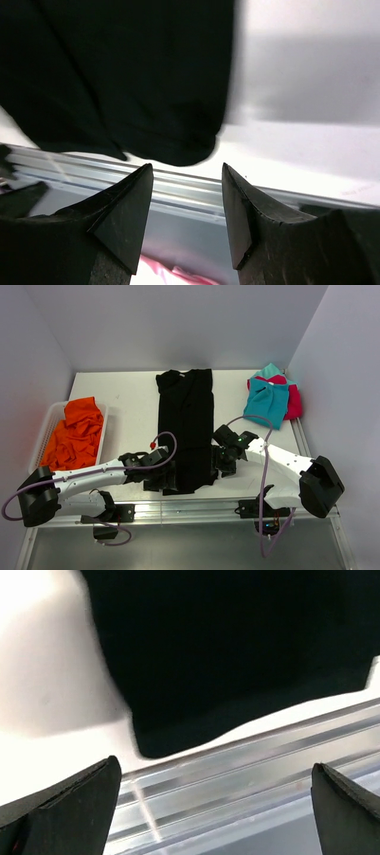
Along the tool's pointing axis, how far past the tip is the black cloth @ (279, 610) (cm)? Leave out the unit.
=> 5.5
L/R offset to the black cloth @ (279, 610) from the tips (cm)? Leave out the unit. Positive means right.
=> 2.6
